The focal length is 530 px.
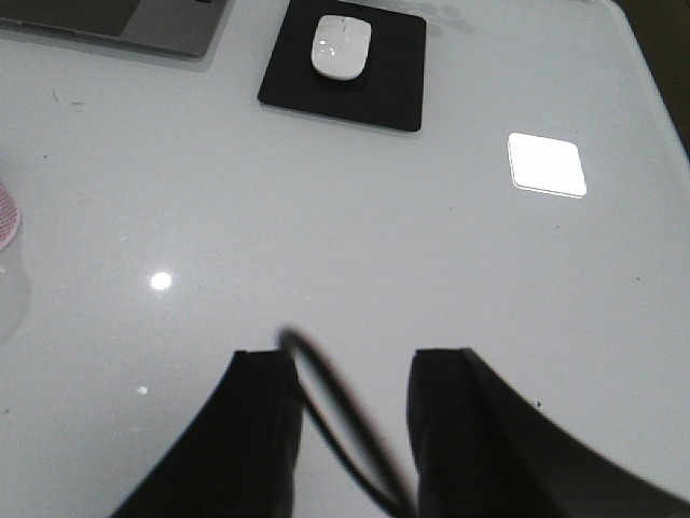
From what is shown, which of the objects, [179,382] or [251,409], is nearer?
[251,409]

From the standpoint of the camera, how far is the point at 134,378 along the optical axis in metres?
0.348

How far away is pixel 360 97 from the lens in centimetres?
54.3

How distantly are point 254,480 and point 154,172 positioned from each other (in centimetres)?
41.7

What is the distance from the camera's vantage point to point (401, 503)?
326mm

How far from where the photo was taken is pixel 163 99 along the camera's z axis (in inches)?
19.82

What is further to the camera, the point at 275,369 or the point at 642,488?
the point at 275,369

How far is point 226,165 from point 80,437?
0.242 m

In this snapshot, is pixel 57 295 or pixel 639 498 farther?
pixel 57 295

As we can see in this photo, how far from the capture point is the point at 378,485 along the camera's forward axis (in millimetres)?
330

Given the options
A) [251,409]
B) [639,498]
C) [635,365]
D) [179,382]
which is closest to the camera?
[639,498]

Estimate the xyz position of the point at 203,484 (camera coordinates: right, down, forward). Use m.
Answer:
(-0.018, 0.032, 0.071)

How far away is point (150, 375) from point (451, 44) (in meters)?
0.494

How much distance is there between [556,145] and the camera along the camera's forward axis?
0.546 m

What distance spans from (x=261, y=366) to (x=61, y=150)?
16.70 inches

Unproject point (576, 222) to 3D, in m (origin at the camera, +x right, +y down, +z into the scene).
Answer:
(0.213, -0.022, 0.486)

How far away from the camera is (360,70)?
54.5cm

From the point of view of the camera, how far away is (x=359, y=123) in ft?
1.716

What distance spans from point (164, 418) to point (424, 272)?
0.219 m

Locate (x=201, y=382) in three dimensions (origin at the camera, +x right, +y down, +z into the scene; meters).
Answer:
(-0.093, 0.090, 0.352)

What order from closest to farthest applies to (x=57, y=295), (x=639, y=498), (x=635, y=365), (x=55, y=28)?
(x=639, y=498) < (x=57, y=295) < (x=635, y=365) < (x=55, y=28)

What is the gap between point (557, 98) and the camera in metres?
0.595

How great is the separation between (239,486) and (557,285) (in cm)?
41.7
